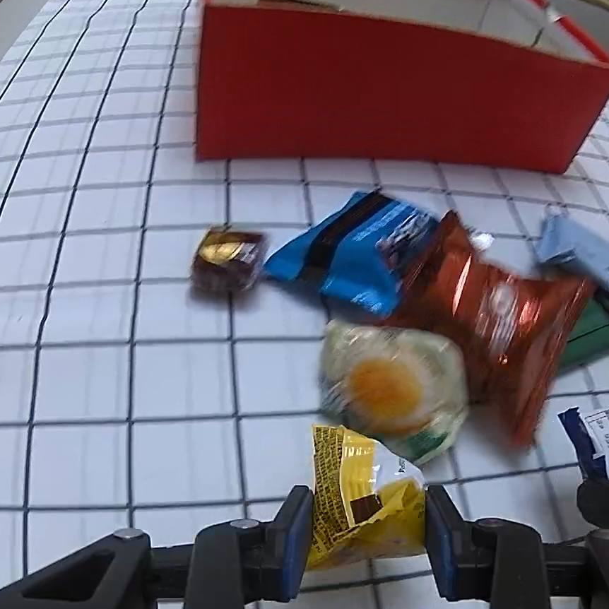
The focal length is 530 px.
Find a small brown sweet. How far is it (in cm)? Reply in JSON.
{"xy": [227, 259], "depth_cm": 23.0}
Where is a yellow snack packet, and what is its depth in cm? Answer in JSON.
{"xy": [363, 503], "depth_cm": 14.0}
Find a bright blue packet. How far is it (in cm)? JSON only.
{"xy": [352, 252], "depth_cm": 24.4}
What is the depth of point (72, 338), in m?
0.220
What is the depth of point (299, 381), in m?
0.238
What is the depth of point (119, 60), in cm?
34.2
